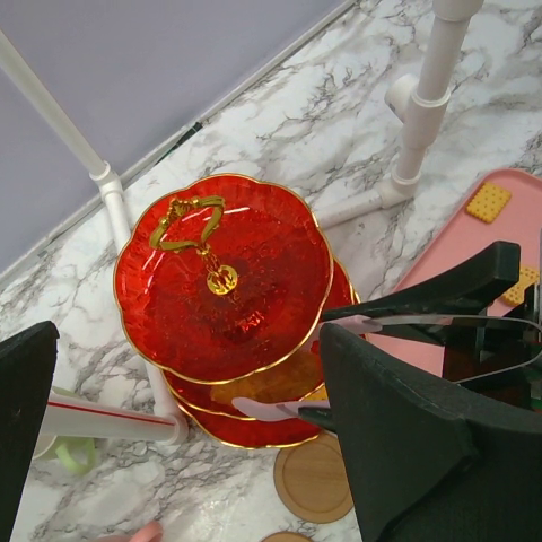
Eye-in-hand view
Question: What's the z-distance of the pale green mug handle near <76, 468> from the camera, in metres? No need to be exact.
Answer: 0.48 m.

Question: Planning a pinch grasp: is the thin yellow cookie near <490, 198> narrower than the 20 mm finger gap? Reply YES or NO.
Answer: NO.

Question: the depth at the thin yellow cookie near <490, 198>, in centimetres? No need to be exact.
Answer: 52 cm.

